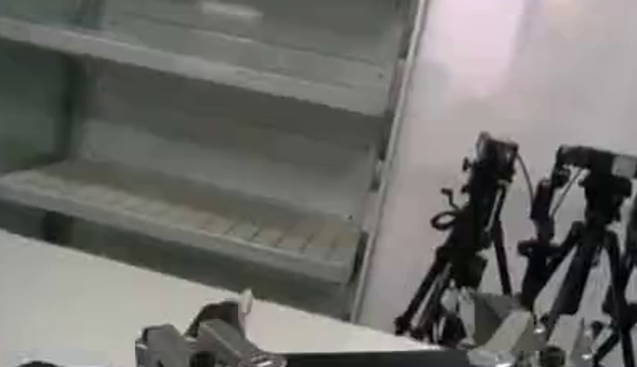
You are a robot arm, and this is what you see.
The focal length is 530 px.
I need the actual distance from the surface at column 16, row 92 to the surface at column 140, row 255, not the on-screen one. Give it in m. Just the number.
0.54
Find the distance between the surface at column 140, row 255 and the camera. Give it in m. Just the number.
1.58
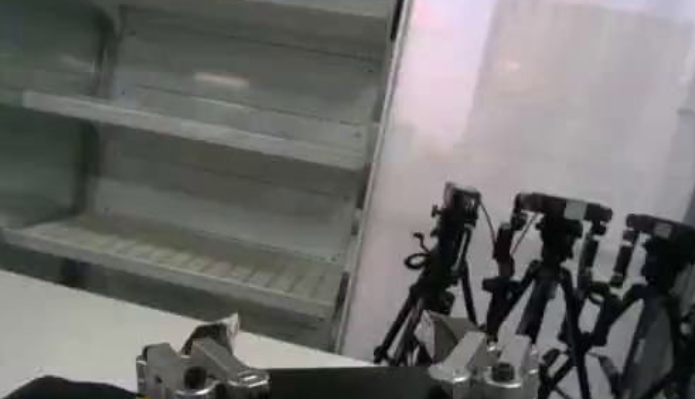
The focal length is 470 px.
I need the actual distance from the surface at column 568, row 166 to the surface at column 620, row 194, not the on-screen one. Give it in m. Just the number.
0.12
Find the distance between the surface at column 473, row 150 and the camera. Give it in m. Just the number.
1.01
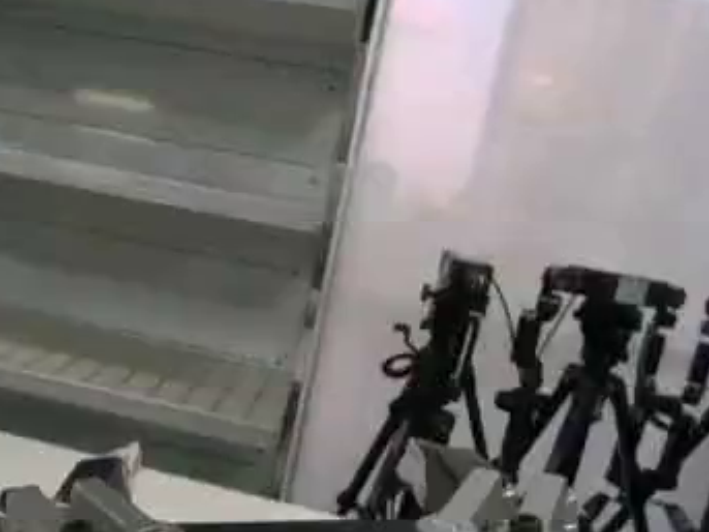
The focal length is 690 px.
I need the actual distance from the surface at column 1, row 129 to the surface at column 156, row 433, not the on-screen one. Give it in m. Just the number.
0.76
Find the distance between the surface at column 21, row 237 and the camera. Give it in m. Just the number.
1.46
